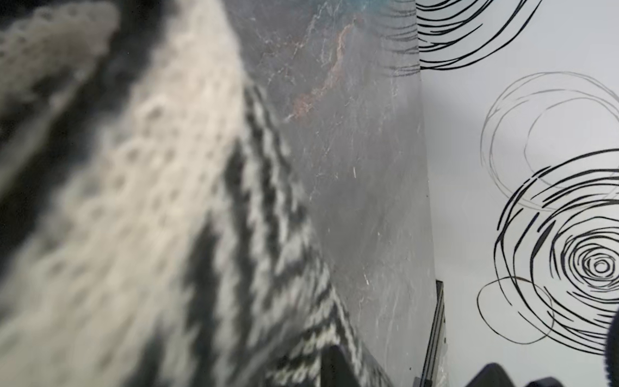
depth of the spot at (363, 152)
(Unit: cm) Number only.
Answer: 30
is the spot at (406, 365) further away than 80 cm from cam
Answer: nope
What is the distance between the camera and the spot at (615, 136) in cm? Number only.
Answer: 53
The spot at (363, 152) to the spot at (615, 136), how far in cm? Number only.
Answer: 45
